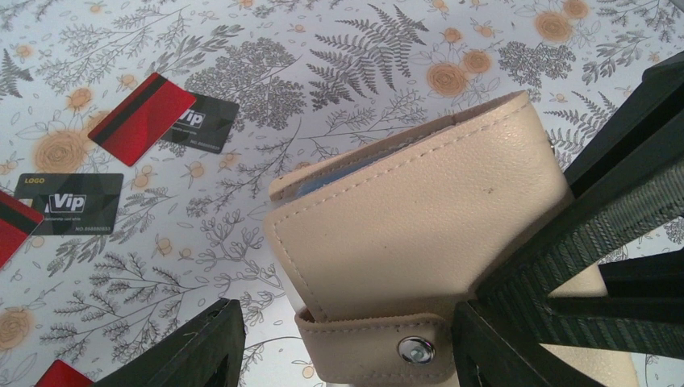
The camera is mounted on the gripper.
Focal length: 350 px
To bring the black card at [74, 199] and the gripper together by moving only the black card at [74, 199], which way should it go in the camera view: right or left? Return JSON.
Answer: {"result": "right"}
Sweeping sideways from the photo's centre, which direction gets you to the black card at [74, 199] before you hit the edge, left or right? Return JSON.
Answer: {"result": "left"}
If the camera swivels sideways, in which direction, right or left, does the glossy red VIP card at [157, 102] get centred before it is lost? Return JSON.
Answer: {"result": "left"}
